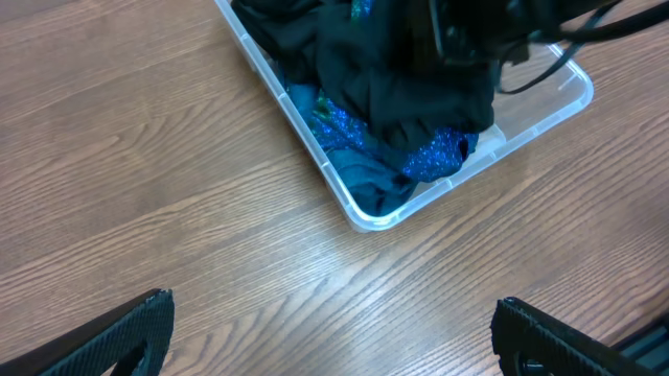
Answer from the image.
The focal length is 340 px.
In this image, the container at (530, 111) sits on the gripper's right.
The remaining forward travel before the fingers are even with the container is 322 mm.
